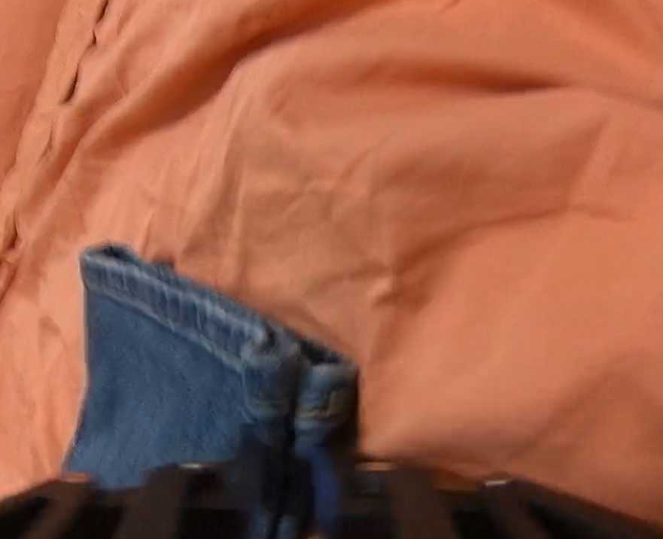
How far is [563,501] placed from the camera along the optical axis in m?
0.079

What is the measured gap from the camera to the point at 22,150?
781 mm

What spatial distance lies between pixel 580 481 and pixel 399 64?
0.098 m

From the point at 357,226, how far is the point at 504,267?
0.152 ft

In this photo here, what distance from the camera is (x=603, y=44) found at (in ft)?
0.318

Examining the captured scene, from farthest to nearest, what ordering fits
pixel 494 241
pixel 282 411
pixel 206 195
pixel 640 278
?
pixel 206 195 > pixel 282 411 > pixel 494 241 > pixel 640 278

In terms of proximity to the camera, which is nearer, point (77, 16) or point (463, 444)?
point (463, 444)

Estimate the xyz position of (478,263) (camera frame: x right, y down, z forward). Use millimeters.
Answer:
(28, -1, 106)

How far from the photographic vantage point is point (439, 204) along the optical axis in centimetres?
11.7

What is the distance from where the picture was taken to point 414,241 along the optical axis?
0.123 metres

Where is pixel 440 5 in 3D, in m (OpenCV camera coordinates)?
(0.029, -0.068, 0.132)

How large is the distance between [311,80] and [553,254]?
0.284ft

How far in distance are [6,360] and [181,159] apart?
1.549 ft

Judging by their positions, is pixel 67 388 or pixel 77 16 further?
pixel 77 16

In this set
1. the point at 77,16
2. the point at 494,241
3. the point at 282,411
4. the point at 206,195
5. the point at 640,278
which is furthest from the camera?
the point at 77,16

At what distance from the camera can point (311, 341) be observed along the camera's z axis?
14.2 centimetres

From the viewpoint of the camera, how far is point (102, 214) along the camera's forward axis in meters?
0.348

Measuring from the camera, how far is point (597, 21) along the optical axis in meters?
0.101

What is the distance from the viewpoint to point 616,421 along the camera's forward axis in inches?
3.00

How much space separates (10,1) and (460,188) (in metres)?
1.051

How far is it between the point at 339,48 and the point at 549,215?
0.078 meters

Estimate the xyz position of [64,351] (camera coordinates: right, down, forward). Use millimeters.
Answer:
(-183, 55, 353)

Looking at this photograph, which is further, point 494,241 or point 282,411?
point 282,411
